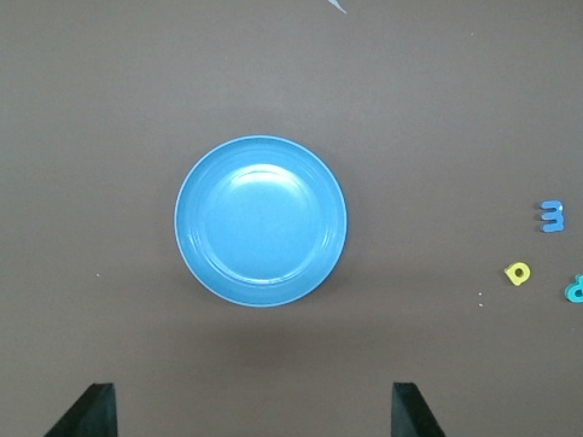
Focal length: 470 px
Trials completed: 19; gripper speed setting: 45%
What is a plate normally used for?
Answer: A plate is normally used for holding or serving food.
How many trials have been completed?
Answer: A total of 19 trials have been completed.
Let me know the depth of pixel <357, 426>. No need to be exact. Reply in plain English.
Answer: Roughly 58 cm from the viewpoint.
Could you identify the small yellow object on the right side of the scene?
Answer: A yellow letter-shaped piece
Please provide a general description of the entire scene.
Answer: A round blue plate rests on a plain greyish-brown surface. Several small, colourful letter-shaped pieces lie near the right edge, and two dark gripper fingers are visible at the bottom.
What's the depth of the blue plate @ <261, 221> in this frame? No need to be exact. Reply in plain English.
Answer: Its depth is about 55 cm.
